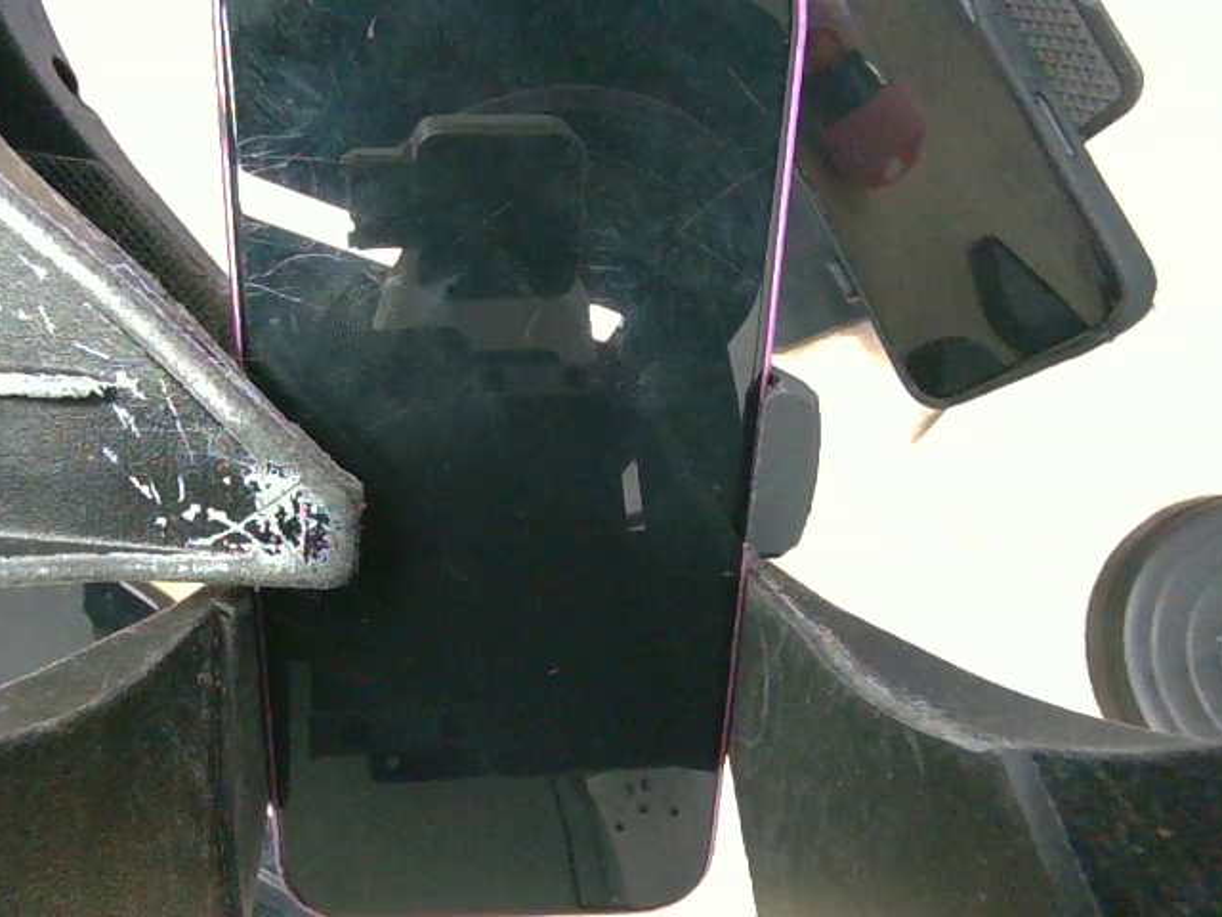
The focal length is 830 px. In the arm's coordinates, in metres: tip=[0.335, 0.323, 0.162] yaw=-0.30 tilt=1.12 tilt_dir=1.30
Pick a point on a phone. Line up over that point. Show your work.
Phone: pixel (508, 478)
Going straight down, the gripper lands at: (504, 556)
Gap right in the picture ≈ 0.003 m
Gap up in the picture ≈ 0.006 m
Picture right, in the arm's axes = (cos(yaw), sin(yaw)) = (cos(-0.30), sin(-0.30)) = (0.955, -0.296)
Picture up, in the arm's axes = (-sin(yaw), cos(yaw)) = (0.296, 0.955)
Move = gap right × picture right + gap up × picture up = 0.003 × (0.955, -0.296) + 0.006 × (0.296, 0.955) = (0.005, 0.005) m
Target = tip + move = (0.335, 0.323) + (0.005, 0.005) = (0.340, 0.328) m
Distance to move = √(0.005² + 0.005²) = 0.007 m
Lined up before moving (within 0.02 m)? 0.007 < 0.02, so yes
